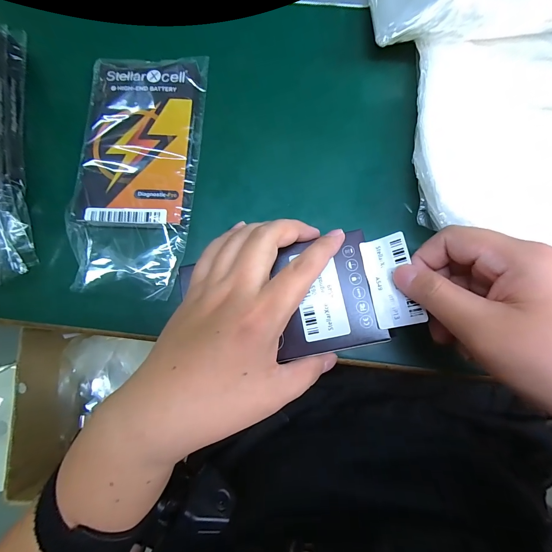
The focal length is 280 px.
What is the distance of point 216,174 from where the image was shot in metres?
0.219

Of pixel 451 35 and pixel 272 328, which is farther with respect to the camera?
pixel 451 35

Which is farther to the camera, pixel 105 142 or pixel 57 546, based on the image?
pixel 105 142

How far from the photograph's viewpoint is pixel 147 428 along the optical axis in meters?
0.133

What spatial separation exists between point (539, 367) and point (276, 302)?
121 millimetres

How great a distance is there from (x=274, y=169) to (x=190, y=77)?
9.9 cm

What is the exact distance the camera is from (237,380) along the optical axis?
0.143 meters

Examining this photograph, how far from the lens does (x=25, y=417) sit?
63.6 centimetres

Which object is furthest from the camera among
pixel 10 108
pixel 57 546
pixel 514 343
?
pixel 10 108

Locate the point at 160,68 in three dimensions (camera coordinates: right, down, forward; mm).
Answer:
(-93, -167, 227)

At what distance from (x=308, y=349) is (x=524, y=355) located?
0.109m

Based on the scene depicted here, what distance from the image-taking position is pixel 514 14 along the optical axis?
0.668ft

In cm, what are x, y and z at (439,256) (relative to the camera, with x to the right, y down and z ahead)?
(9.8, -1.2, 16.9)

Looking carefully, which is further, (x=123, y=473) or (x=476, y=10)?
(x=476, y=10)

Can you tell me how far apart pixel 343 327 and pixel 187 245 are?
123 mm

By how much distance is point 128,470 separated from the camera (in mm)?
136

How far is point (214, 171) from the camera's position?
21.9 centimetres

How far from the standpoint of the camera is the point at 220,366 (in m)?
0.139

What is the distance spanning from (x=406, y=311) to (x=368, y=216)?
79 millimetres

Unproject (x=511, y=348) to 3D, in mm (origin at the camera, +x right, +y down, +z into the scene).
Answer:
(108, 33, 129)

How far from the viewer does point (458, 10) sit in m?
0.199

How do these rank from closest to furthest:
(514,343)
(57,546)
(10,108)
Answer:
(514,343), (57,546), (10,108)

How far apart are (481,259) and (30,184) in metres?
0.327
